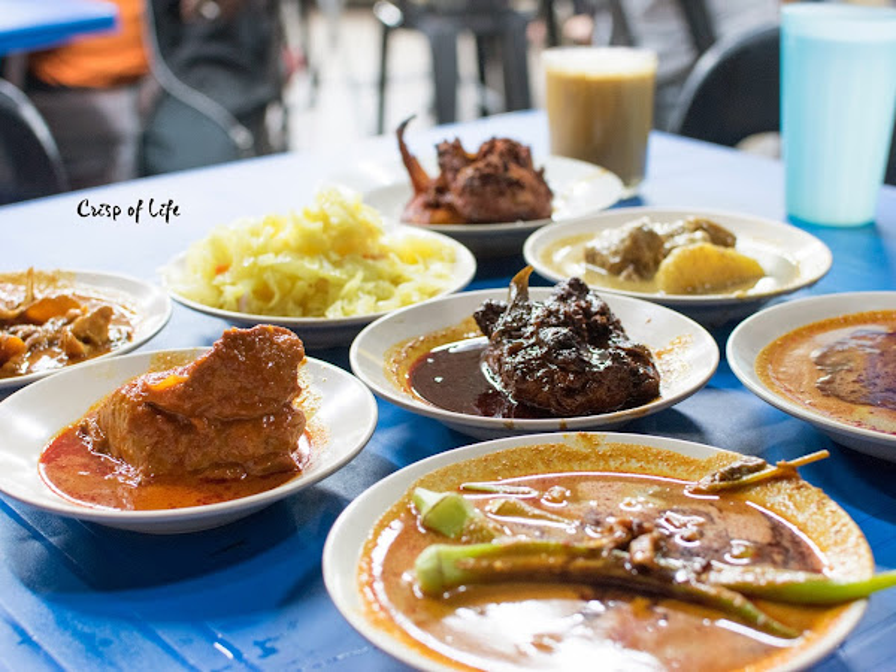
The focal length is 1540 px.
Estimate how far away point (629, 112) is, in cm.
100.5
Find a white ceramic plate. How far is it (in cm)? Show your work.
Pixel: (633, 314)
Edge pixels: (350, 359), (717, 359)
Span in pixels = 717 - 350 = 367 px
Real span: about 16.1 cm
Depth = focal length * real span / span in pixels = 1540 * 16.1 / 367 = 67.6 cm
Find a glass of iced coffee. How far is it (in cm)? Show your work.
Pixel: (602, 106)
Edge pixels: (583, 47), (630, 194)
Span in pixels = sqrt((630 - 583)^2 + (194 - 47)^2) = 154 px
Real span: about 10.2 cm
Depth = focal length * real span / span in pixels = 1540 * 10.2 / 154 = 102.0 cm
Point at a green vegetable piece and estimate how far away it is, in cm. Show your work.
Pixel: (575, 569)
Edge pixels: (420, 554), (796, 632)
Span in pixels = sqrt((796 - 420)^2 + (632 - 554)^2) = 384 px
Real span: about 12.6 cm
Depth = focal length * real span / span in pixels = 1540 * 12.6 / 384 = 50.5 cm
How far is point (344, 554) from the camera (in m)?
0.514
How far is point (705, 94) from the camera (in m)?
1.280
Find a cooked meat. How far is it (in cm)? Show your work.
Pixel: (209, 412)
Edge pixels: (93, 448), (296, 386)
Span in pixels = sqrt((296 - 93)^2 + (448 - 386)^2) = 212 px
Real span: about 8.0 cm
Depth = focal length * real span / span in pixels = 1540 * 8.0 / 212 = 58.1 cm
